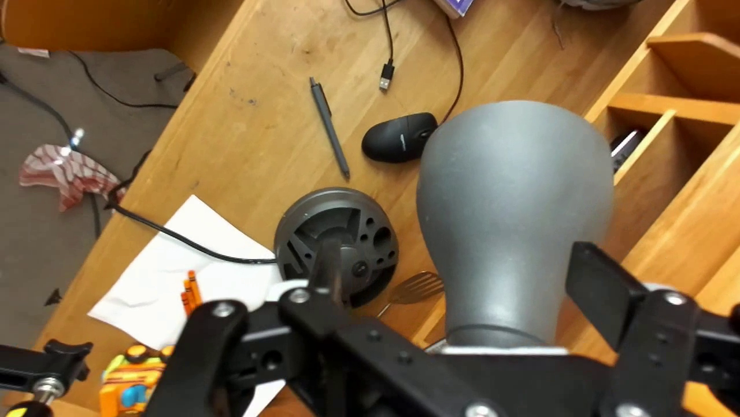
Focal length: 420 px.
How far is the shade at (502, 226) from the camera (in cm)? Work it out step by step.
Physical size ≈ 10.5 cm
Edges: (420, 226), (606, 226)
Size in the image = 606 − 420 = 186 px
Depth = focal length × physical size ÷ size in the image = 420 × 10.5 ÷ 186 = 23.7 cm
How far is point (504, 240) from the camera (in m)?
0.219
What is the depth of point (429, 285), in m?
0.659
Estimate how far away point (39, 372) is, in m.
0.321
